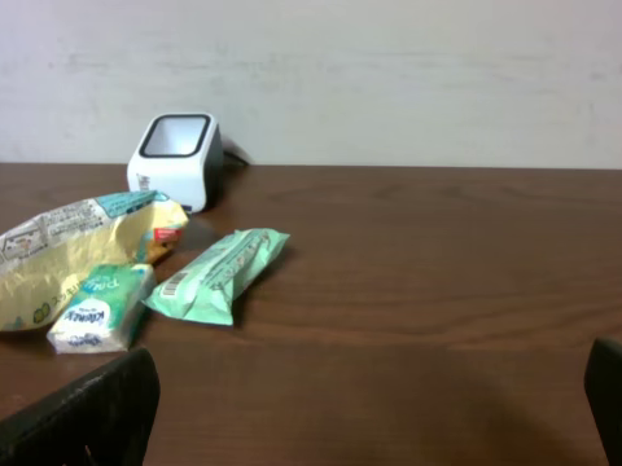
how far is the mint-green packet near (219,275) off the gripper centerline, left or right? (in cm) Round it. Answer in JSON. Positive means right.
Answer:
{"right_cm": -12}
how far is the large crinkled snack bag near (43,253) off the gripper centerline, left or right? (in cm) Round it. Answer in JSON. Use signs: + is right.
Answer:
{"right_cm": -25}
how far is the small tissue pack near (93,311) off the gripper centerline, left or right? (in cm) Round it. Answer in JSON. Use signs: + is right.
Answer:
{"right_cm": -20}
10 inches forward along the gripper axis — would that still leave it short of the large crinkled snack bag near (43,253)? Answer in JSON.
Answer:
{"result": false}
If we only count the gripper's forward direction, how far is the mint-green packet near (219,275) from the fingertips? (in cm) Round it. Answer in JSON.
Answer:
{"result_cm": 22}
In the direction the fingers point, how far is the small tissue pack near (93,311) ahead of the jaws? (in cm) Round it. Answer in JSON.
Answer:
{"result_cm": 18}
